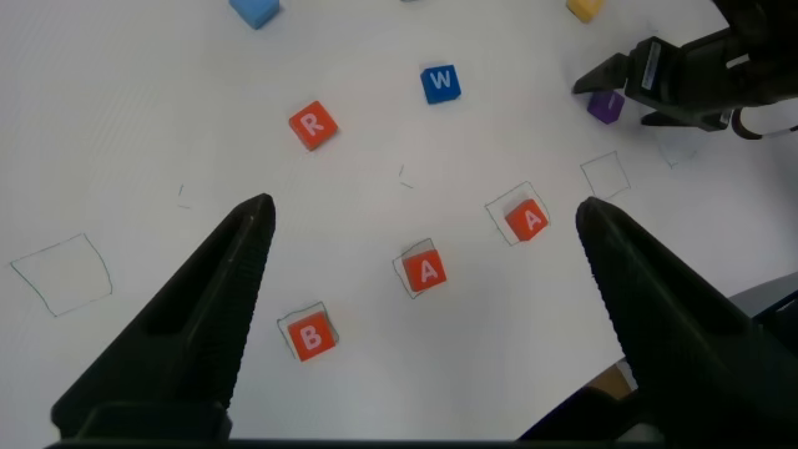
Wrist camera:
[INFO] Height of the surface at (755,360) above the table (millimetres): 294
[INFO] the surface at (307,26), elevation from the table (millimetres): 0
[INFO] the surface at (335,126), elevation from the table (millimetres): 15
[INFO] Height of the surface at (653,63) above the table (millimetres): 95
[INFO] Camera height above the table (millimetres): 347
